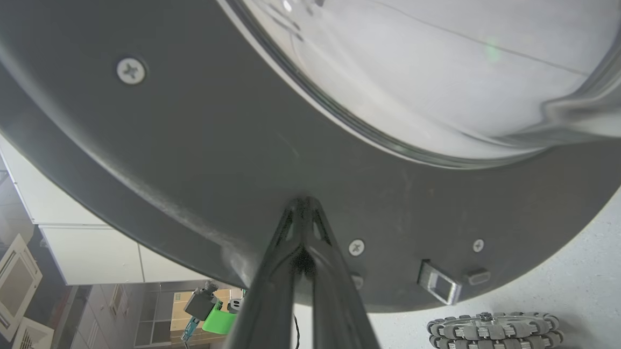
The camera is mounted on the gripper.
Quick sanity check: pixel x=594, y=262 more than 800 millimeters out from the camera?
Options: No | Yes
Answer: No
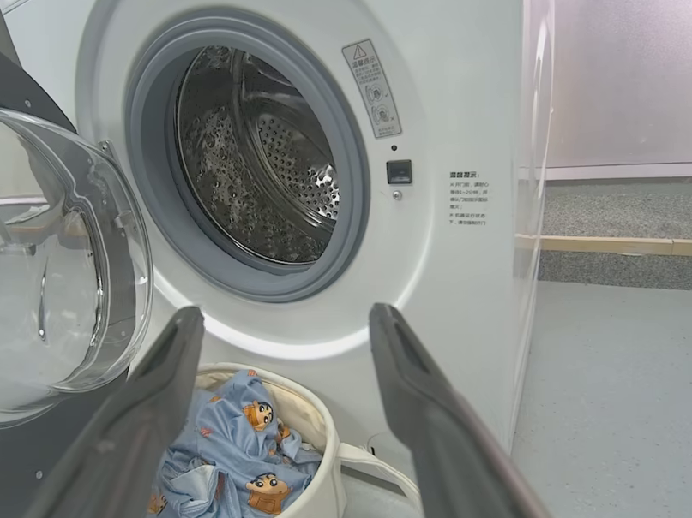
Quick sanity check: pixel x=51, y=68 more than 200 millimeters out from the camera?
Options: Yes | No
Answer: Yes
